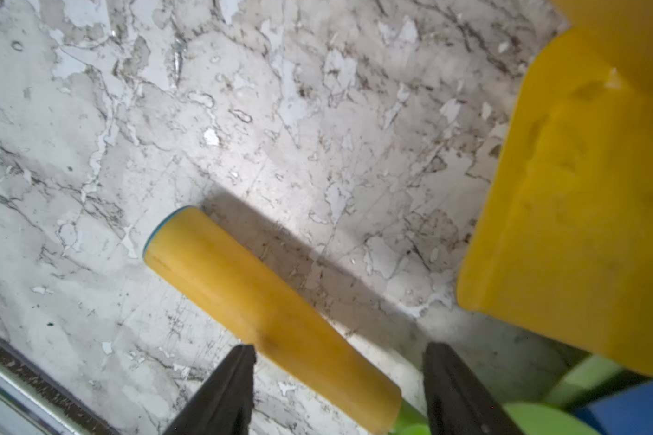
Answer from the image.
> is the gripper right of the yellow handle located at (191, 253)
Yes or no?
Yes.
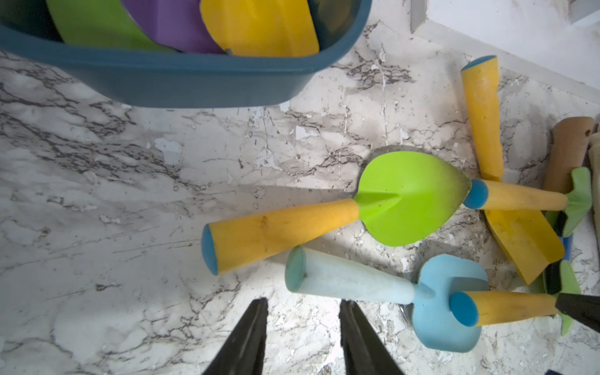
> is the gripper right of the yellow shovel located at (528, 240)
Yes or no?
No.
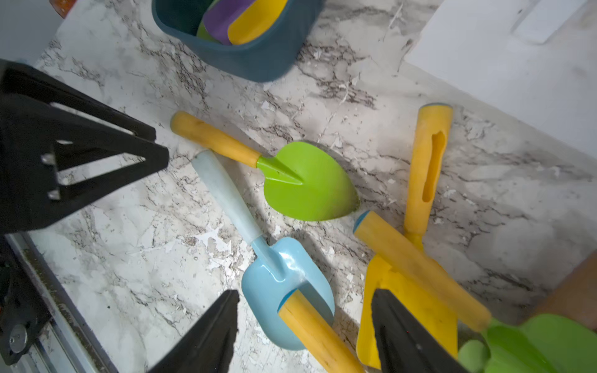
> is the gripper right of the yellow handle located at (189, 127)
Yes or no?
Yes.
